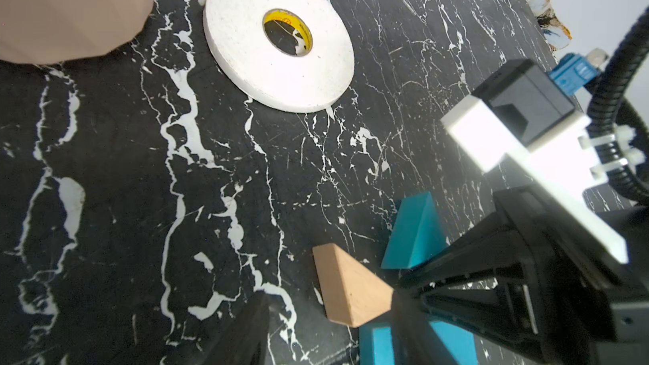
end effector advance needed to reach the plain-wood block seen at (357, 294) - 3.4 cm.
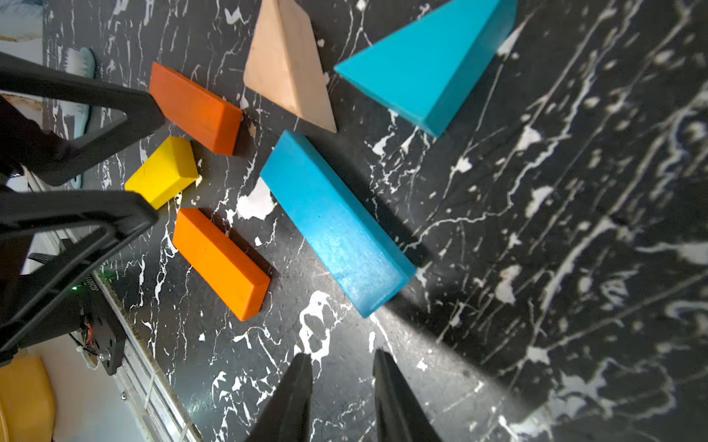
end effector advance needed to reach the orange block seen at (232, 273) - 6.3 cm.
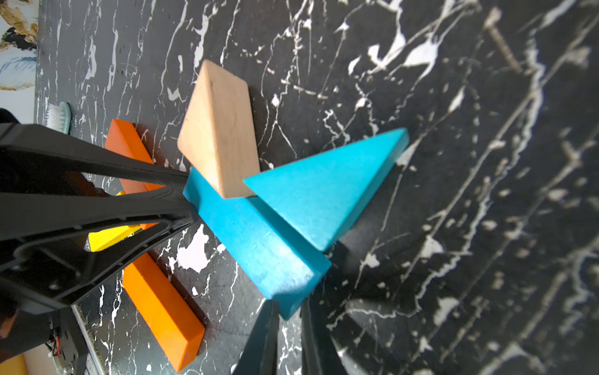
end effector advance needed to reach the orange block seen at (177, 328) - 2.1 cm.
